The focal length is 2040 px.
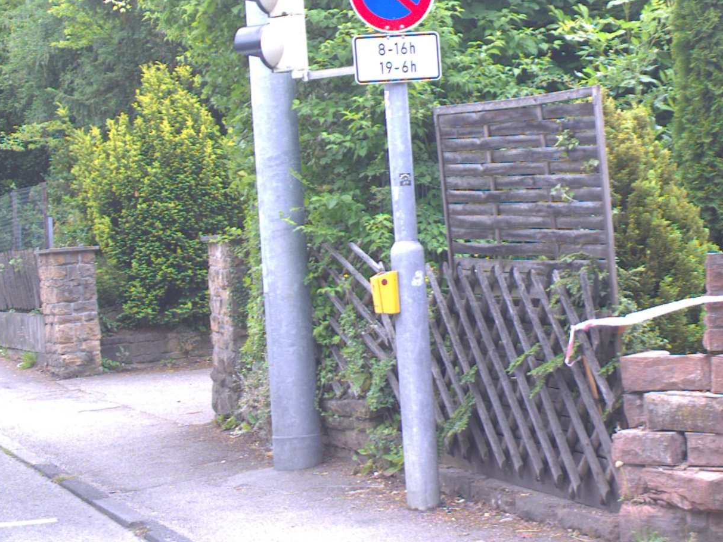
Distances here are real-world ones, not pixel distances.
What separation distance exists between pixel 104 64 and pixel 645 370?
654 inches

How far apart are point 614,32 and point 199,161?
9170 mm

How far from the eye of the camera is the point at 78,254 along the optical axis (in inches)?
797

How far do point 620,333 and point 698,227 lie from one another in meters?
1.09

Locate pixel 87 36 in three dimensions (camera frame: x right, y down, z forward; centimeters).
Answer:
(-332, -283, 2476)

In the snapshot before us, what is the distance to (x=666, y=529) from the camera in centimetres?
821

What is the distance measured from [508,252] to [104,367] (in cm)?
973

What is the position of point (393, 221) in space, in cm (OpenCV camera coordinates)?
(17, -26, 1075)

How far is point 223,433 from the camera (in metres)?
14.0

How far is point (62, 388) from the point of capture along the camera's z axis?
1935cm

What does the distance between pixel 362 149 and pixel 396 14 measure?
171 cm

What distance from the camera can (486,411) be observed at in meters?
9.76

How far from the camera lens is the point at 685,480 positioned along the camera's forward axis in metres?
8.03

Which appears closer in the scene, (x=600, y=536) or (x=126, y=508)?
(x=600, y=536)

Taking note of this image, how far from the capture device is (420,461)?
10517 millimetres

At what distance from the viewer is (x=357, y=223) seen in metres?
11.4

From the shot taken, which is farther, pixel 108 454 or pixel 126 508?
pixel 108 454

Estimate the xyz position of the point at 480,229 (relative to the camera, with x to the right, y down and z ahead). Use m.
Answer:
(0.58, -0.20, 10.03)

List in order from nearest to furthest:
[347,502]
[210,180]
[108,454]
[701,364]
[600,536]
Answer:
[600,536] < [701,364] < [347,502] < [108,454] < [210,180]

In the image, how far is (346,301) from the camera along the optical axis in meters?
11.5

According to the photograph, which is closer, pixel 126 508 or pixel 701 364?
pixel 701 364

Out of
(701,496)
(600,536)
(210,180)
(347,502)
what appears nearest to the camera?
(701,496)

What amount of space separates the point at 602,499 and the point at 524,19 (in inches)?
153
